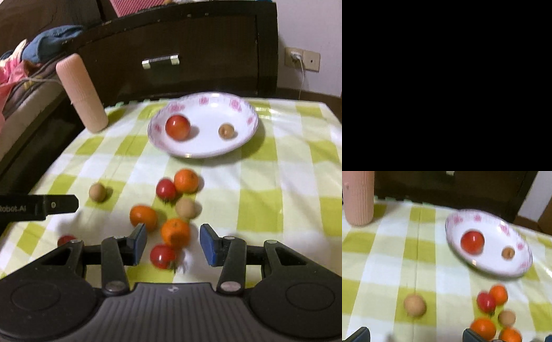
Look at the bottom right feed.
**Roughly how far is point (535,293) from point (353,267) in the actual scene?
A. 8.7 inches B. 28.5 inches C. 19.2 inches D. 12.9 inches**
D

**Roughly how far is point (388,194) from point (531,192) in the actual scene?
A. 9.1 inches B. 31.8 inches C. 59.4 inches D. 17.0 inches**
B

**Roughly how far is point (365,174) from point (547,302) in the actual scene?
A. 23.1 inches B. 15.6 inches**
B

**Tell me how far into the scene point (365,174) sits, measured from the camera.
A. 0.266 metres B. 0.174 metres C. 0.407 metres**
A

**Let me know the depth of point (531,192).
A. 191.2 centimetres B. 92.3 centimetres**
B

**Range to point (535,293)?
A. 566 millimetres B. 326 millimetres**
B

